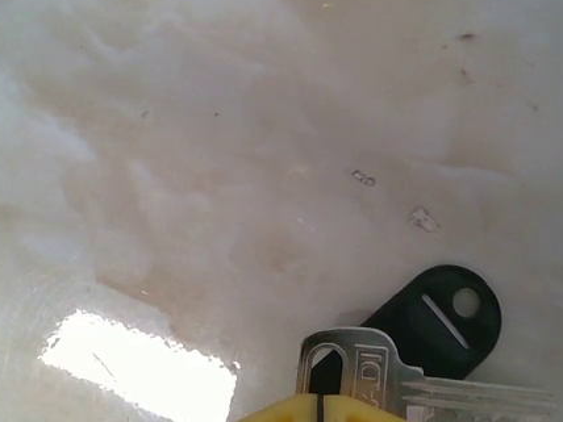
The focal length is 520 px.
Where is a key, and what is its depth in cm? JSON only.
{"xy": [378, 379], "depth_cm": 10.0}
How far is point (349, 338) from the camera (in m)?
0.101
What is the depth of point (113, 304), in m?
0.115
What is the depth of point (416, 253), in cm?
11.0
